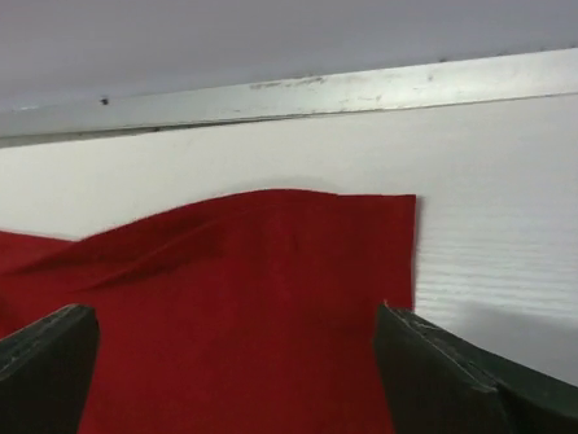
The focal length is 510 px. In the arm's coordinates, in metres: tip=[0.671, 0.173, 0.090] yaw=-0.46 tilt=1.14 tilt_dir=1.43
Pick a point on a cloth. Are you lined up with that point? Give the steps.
Cloth: pixel (235, 422)
Going straight down, the gripper lands at: (331, 303)
Offset right in the image: about -0.048 m
Offset up in the image: about -0.052 m
Image right, in the arm's axes = (cos(yaw), sin(yaw)) = (cos(-0.46), sin(-0.46)) = (0.896, -0.444)
Image up, in the arm's axes = (-sin(yaw), cos(yaw)) = (0.444, 0.896)
Move = offset right * image right + offset up * image up = -0.048 * (0.896, -0.444) + (-0.052) * (0.444, 0.896) = (-0.066, -0.025) m
Goal = tip + move = (0.671, 0.173) + (-0.066, -0.025) = (0.605, 0.148) m
Distance to move = sqrt((-0.066)^2 + (-0.025)^2) = 0.071 m
Lined up (within 0.02 m)? 0.071 >= 0.02, so no
